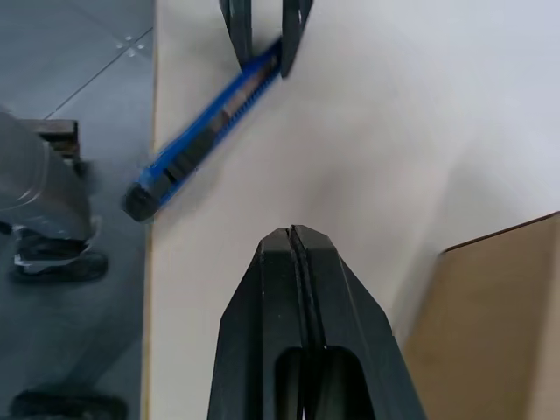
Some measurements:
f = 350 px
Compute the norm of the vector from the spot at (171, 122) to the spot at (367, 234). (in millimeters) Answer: 98 mm
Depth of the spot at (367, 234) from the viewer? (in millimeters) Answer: 152 mm
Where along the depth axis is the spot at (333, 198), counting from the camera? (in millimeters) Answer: 154 mm
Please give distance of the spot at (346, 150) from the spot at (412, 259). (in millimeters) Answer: 59 mm
